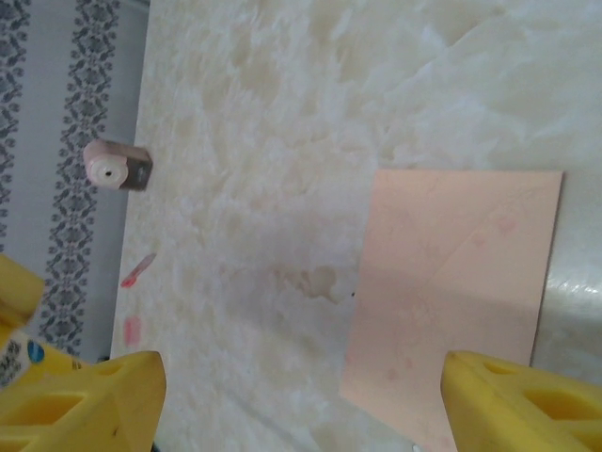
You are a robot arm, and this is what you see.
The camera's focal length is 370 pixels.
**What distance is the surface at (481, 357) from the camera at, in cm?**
8.5

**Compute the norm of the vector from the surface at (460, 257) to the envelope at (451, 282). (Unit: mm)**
15

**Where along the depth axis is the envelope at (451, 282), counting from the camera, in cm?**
20.7

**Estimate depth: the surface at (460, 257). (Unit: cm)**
20.5

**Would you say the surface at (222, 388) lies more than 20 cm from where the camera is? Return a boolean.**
True

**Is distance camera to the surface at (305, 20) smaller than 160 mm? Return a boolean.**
False

